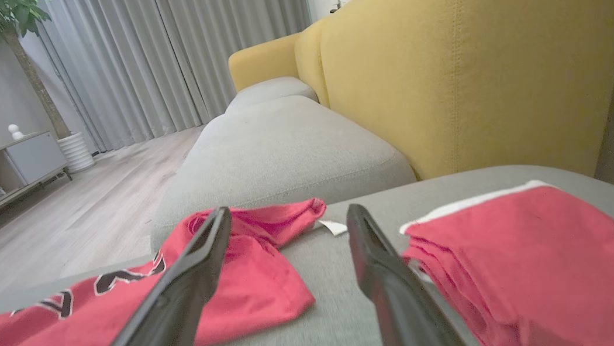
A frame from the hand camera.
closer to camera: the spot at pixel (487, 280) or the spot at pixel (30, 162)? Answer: Of the spot at pixel (487, 280) and the spot at pixel (30, 162), nearest the camera position is the spot at pixel (487, 280).
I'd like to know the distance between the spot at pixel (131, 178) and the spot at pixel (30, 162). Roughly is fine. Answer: The real-world distance between the spot at pixel (131, 178) and the spot at pixel (30, 162) is approximately 89 centimeters.
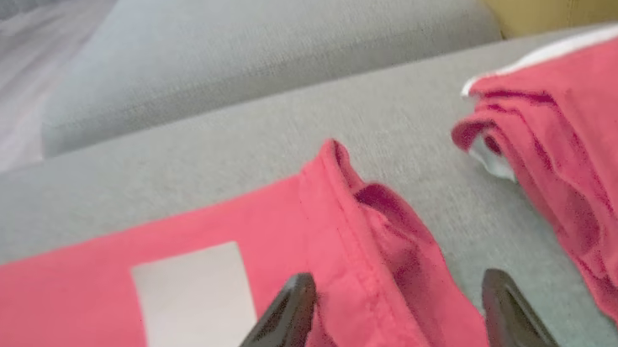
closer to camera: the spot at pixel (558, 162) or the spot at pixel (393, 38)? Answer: Of the spot at pixel (558, 162) and the spot at pixel (393, 38), nearest the camera position is the spot at pixel (558, 162).
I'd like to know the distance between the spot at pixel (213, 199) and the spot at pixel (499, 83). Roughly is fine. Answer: The real-world distance between the spot at pixel (213, 199) and the spot at pixel (499, 83) is approximately 14 centimeters.
